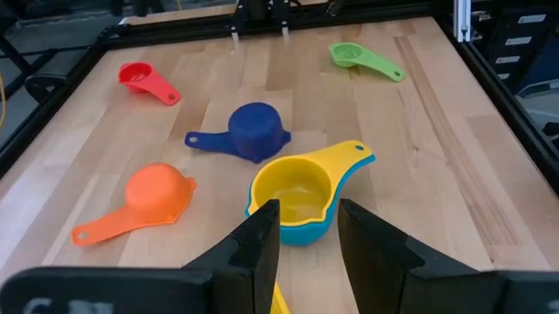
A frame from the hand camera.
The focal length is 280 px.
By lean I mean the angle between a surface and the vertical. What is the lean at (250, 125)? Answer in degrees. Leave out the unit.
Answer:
81
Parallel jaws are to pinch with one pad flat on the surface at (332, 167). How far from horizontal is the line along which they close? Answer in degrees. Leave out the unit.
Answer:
77
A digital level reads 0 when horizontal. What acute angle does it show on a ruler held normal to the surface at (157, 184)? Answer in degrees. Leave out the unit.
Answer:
82
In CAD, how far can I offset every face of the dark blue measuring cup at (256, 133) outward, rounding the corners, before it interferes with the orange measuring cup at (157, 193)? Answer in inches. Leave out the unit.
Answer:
2
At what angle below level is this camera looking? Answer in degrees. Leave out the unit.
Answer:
48
